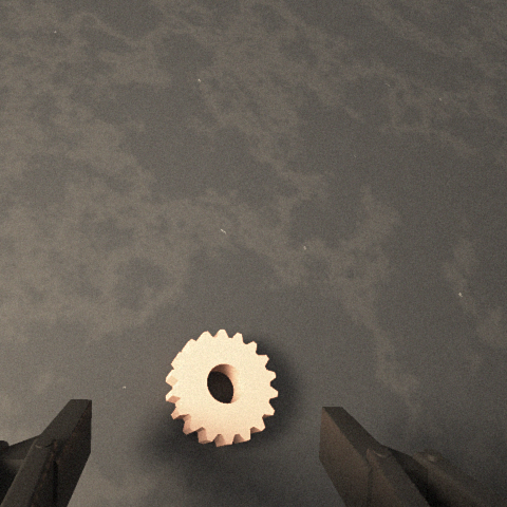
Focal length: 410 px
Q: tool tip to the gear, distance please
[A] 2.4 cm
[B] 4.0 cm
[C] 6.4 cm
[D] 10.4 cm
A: [B]
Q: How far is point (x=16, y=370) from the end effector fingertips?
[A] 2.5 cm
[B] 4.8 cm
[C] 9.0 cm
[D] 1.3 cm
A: [C]
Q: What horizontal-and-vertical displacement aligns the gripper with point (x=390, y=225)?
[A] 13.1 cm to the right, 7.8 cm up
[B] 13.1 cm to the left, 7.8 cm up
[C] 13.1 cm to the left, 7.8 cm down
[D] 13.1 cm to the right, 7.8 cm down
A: [A]
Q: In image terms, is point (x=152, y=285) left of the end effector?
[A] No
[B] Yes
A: [B]
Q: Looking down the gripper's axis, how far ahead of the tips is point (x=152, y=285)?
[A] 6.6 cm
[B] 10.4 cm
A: [A]
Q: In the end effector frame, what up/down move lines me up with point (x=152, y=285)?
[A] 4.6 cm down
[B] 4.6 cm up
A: [B]
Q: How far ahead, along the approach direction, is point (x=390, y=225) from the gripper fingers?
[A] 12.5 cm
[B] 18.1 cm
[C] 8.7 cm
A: [A]
